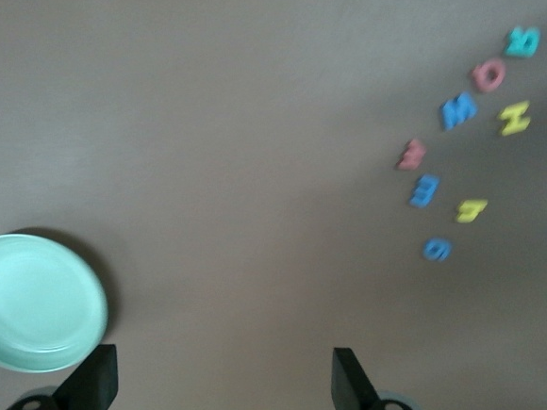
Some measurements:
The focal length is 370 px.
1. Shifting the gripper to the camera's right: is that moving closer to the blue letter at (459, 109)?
Yes
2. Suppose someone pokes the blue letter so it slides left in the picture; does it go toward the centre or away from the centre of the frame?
Toward the centre
